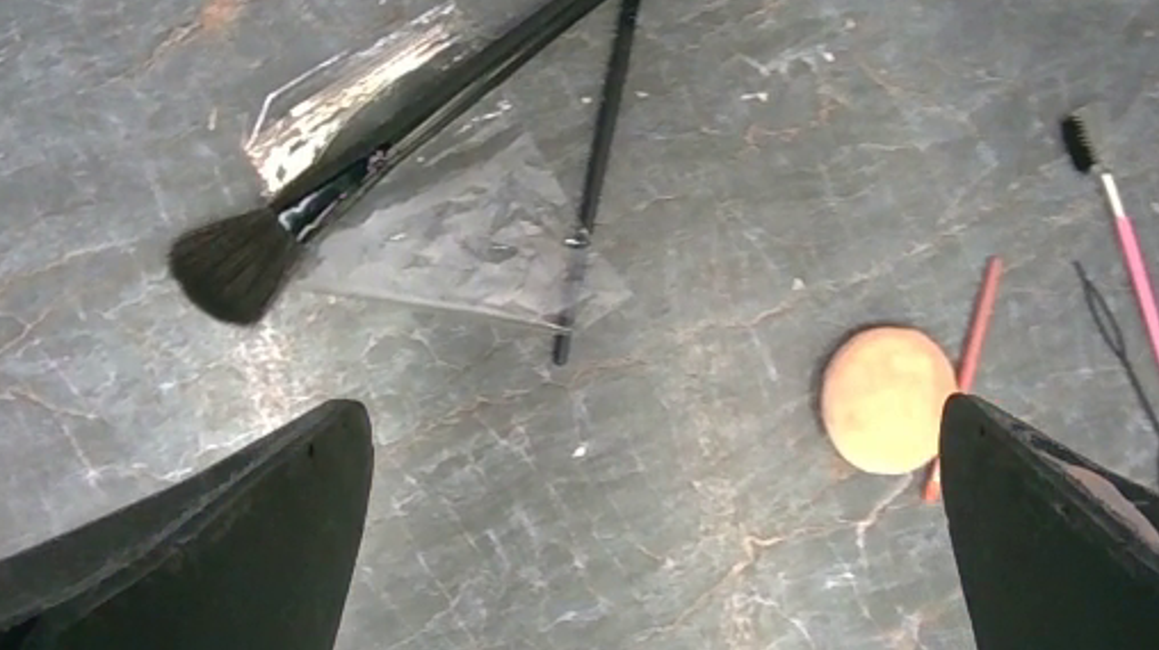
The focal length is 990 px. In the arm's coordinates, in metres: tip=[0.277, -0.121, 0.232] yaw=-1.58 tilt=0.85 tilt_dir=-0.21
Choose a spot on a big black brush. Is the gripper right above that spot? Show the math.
Big black brush: pixel (233, 256)
Spot straight below the gripper: (522, 313)
Error right in the picture ≈ -0.096 m
Error up in the picture ≈ 0.022 m
Picture right, in the arm's axes = (cos(yaw), sin(yaw)) = (cos(-1.58), sin(-1.58)) = (-0.009, -1.000)
Picture up, in the arm's axes = (-sin(yaw), cos(yaw)) = (1.000, -0.009)
Move = error right * picture right + error up * picture up = -0.096 * (-0.009, -1.000) + 0.022 * (1.000, -0.009) = (0.023, 0.096) m
Target = tip + move = (0.277, -0.121) + (0.023, 0.096) = (0.300, -0.025) m
Length of the move = sqrt(0.023^2 + 0.096^2) = 0.099 m
Lined up (within 0.02 m)? 0.099 >= 0.02, so no
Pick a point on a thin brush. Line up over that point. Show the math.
Thin brush: pixel (1073, 135)
Spot straight below the gripper: (522, 313)
Error right in the picture ≈ 0.229 m
Error up in the picture ≈ 0.069 m
Picture right, in the arm's axes = (cos(yaw), sin(yaw)) = (cos(-1.58), sin(-1.58)) = (-0.009, -1.000)
Picture up, in the arm's axes = (-sin(yaw), cos(yaw)) = (1.000, -0.009)
Move = error right * picture right + error up * picture up = 0.229 * (-0.009, -1.000) + 0.069 * (1.000, -0.009) = (0.067, -0.230) m
Target = tip + move = (0.277, -0.121) + (0.067, -0.230) = (0.344, -0.351) m
Length of the move = sqrt(0.067^2 + (-0.230)^2) = 0.240 m
Lined up before moving (within 0.02 m)? 0.240 >= 0.02, so no
